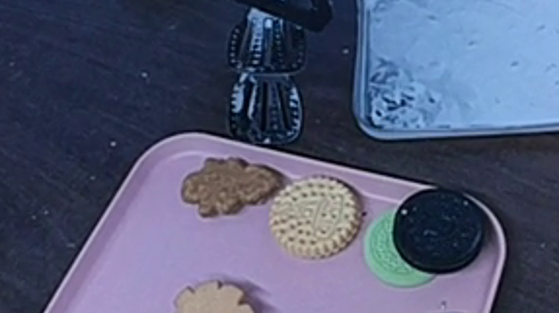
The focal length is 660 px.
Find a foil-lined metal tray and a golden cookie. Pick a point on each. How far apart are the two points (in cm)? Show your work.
Foil-lined metal tray: at (495, 34), depth ≈ 42.7 cm
Golden cookie: at (314, 214), depth ≈ 34.7 cm
Offset in the image plane ≈ 16.0 cm
Depth offset = 42.7 - 34.7 = 8.0 cm
Distance = √(offset in the image plane² + depth offset²) = √(16.0² + 8.0²) = 17.9 cm
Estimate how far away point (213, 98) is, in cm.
43.5
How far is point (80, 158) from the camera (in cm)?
41.8
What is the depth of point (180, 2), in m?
0.508
